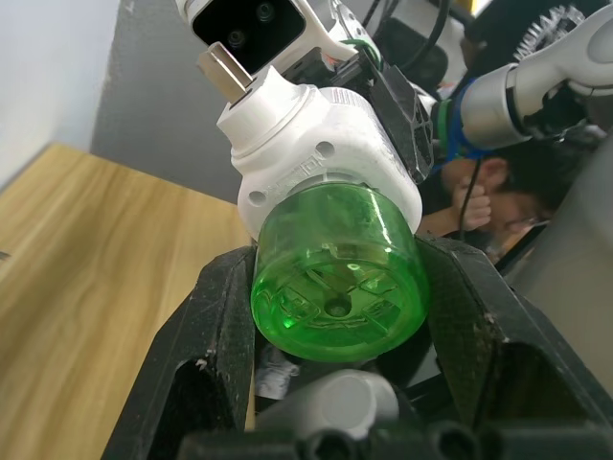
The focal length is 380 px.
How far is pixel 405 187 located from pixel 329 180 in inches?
0.90

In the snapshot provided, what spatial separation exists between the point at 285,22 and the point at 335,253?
122mm

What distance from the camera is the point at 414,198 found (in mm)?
114

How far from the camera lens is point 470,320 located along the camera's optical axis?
0.221ft

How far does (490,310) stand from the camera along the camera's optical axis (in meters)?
0.064

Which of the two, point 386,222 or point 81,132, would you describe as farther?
point 81,132

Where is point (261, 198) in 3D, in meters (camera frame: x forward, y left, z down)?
(0.115, 0.014, -0.010)

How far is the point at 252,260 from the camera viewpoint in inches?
3.66

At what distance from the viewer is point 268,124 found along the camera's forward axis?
103mm

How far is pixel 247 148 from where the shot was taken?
106 mm

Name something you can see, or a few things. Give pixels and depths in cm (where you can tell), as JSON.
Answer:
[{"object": "person", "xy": [478, 193]}, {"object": "green bottle", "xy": [335, 279], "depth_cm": 8.4}]

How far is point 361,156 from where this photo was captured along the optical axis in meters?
0.105

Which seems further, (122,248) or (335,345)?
(122,248)

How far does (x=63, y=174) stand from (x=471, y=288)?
492 mm

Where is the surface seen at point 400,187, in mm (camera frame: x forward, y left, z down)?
(111, -27, -13)

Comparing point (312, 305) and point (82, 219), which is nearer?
point (312, 305)

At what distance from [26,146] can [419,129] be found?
453 mm

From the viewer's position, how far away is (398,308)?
0.088 m
